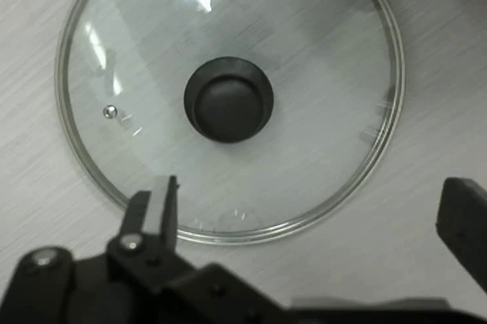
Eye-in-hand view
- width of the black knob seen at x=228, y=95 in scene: 2.2 in
